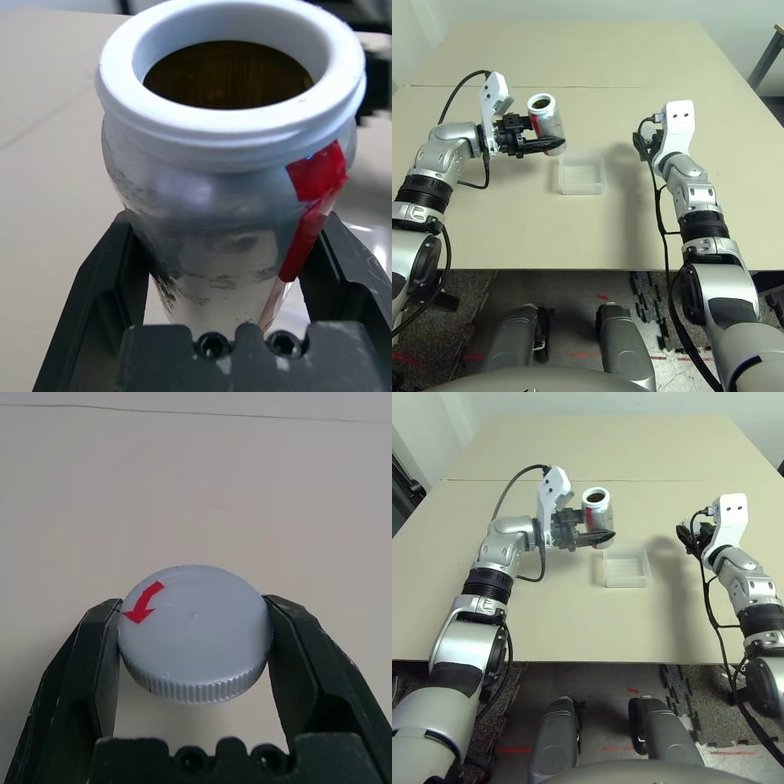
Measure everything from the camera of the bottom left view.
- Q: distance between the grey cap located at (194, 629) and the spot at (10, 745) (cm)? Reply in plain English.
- Looks like 9.9 centimetres.
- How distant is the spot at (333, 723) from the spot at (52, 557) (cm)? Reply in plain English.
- It comes to 18.6 centimetres.
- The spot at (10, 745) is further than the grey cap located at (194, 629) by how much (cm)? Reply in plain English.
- The gap is 2.9 centimetres.
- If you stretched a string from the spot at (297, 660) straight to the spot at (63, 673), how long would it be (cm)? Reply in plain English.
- ~6.0 centimetres
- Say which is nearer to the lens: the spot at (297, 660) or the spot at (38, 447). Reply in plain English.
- The closer one is the spot at (297, 660).
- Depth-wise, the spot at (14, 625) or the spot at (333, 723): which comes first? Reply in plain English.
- The spot at (333, 723) is the nearer one.
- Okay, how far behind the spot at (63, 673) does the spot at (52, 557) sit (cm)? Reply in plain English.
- By about 13.2 centimetres.
